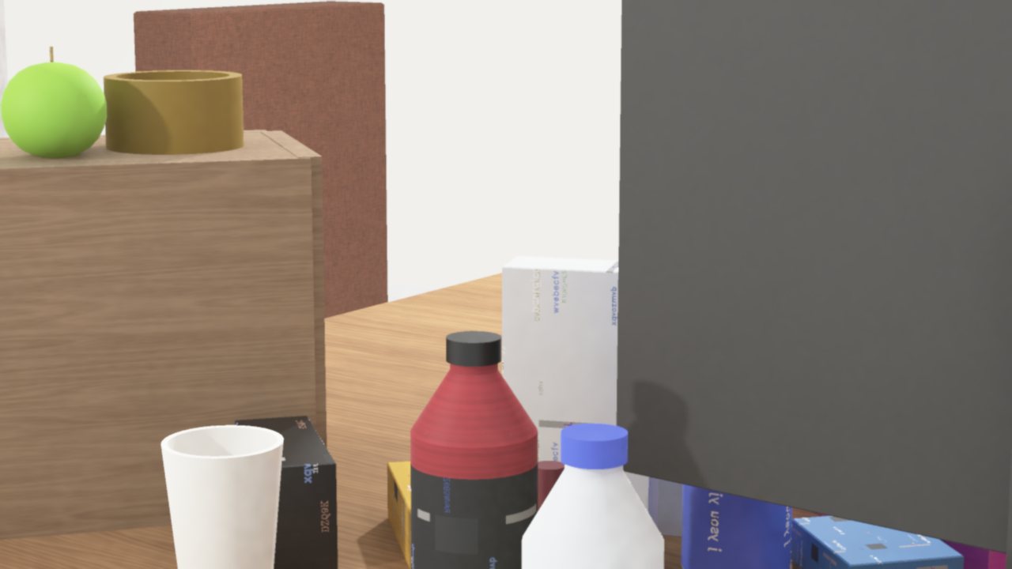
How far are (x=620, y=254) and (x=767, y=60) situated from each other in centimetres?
14.6

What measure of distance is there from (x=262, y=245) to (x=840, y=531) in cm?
40.8

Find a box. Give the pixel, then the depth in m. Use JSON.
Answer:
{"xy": [865, 547], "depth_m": 1.124}

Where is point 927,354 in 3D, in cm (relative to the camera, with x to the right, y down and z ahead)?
(21.4, 3.5, 96.5)

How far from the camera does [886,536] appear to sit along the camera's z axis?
1.142 meters

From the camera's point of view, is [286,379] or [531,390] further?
[286,379]

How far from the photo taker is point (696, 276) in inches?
41.14

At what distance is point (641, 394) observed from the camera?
108.0cm

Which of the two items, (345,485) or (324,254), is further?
(324,254)

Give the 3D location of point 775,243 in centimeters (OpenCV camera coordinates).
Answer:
(14.3, -2.2, 101.1)

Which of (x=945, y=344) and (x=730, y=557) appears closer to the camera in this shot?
(x=945, y=344)

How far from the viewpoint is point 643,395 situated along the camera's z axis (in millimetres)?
1080

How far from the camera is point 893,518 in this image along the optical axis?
99.2cm

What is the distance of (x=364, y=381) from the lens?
1.640m

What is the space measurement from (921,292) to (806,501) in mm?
136

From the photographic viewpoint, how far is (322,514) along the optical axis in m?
1.152

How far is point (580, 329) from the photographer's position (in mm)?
1153

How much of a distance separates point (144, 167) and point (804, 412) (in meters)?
0.453
